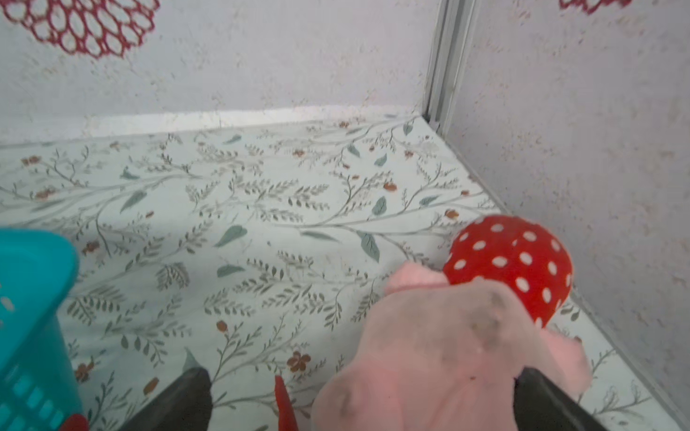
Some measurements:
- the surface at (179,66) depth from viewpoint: 44 centimeters
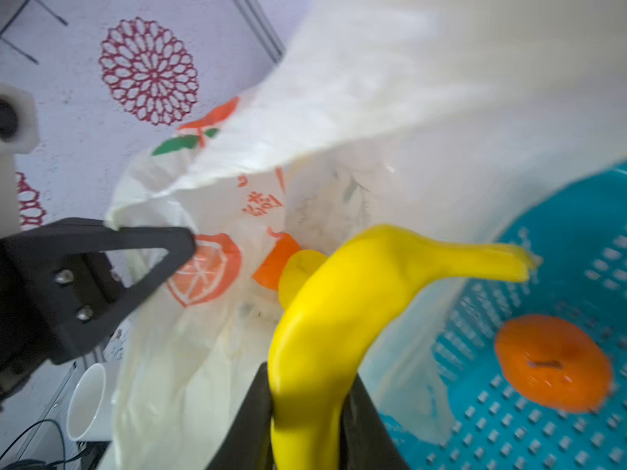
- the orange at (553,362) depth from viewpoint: 17 centimeters
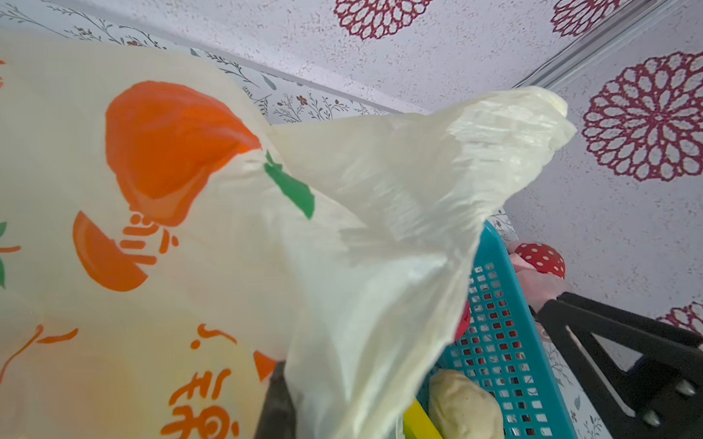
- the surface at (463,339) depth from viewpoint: 45 centimeters
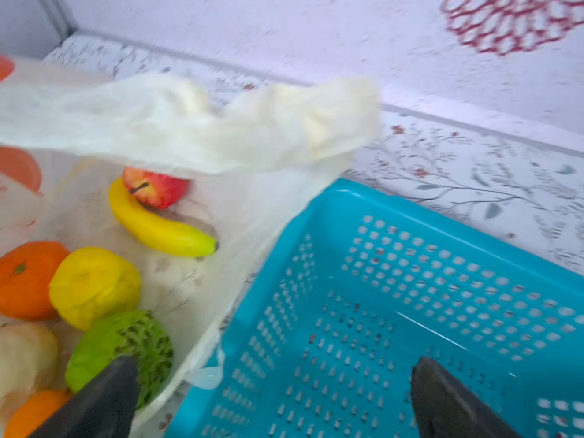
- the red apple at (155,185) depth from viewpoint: 31 centimeters
